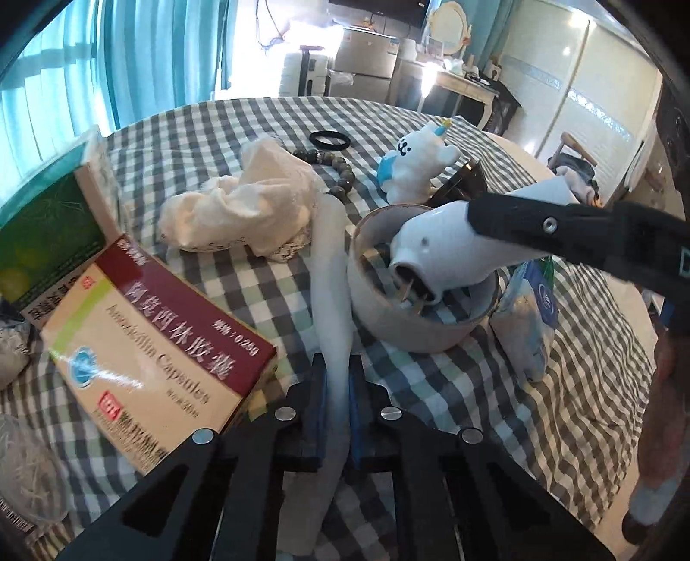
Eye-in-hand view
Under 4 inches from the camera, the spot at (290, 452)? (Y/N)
Y
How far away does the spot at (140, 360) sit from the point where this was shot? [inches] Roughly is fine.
3 inches, roughly.
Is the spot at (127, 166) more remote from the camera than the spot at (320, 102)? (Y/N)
N
